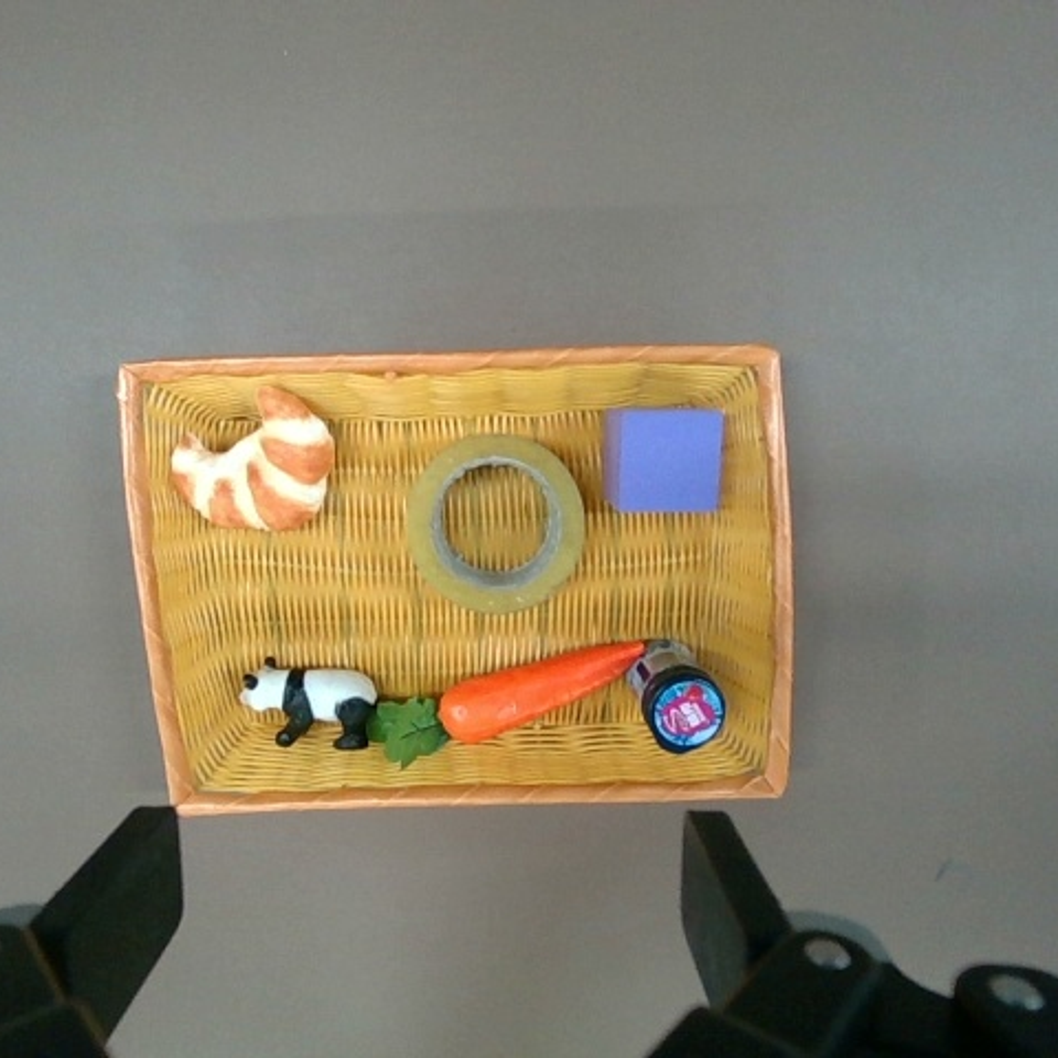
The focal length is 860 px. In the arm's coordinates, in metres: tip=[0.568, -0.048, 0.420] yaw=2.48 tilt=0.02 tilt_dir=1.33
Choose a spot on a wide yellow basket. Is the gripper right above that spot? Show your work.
Wide yellow basket: at (329, 594)
Where the gripper would land: (465, 572)
Error right in the image: about -0.093 m
Error up in the image: about -0.018 m
Image right, in the arm's axes = (cos(yaw), sin(yaw)) = (cos(2.48), sin(2.48)) = (-0.789, 0.614)
Image up, in the arm's axes = (-sin(yaw), cos(yaw)) = (-0.614, -0.789)
Move = error right * image right + error up * image up = -0.093 * (-0.789, 0.614) + (-0.018) * (-0.614, -0.789) = (0.084, -0.043) m
Goal = tip + move = (0.568, -0.048) + (0.084, -0.043) = (0.652, -0.091) m
Length of the move = sqrt(0.084^2 + (-0.043)^2) = 0.094 m
Lined up (within 0.02 m)? 0.094 >= 0.02, so no
